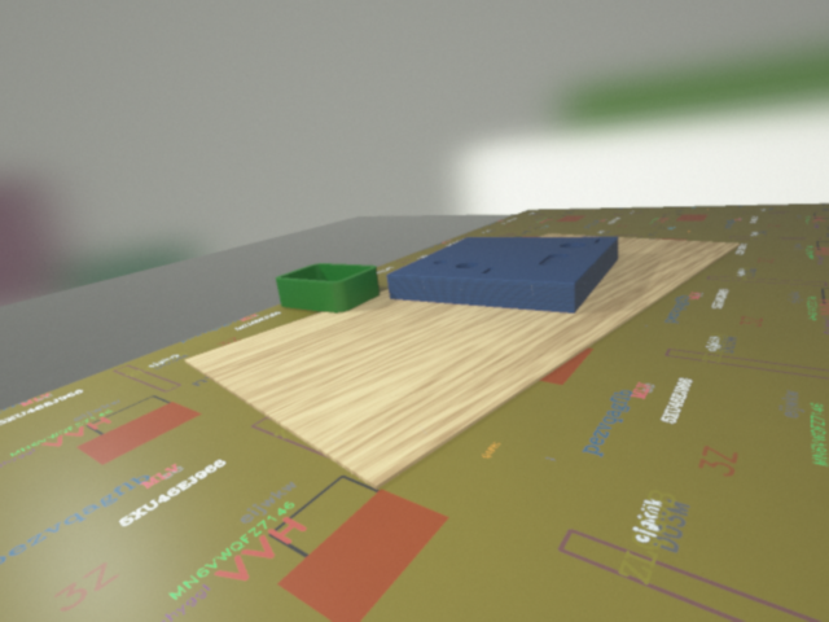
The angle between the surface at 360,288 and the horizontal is 90 deg.
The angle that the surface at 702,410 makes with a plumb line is 90 deg.
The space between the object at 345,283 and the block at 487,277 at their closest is 2.0 cm.
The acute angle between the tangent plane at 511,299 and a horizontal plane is 90 deg.
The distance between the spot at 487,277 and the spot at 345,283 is 14.8 cm.
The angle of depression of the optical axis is 18 deg.
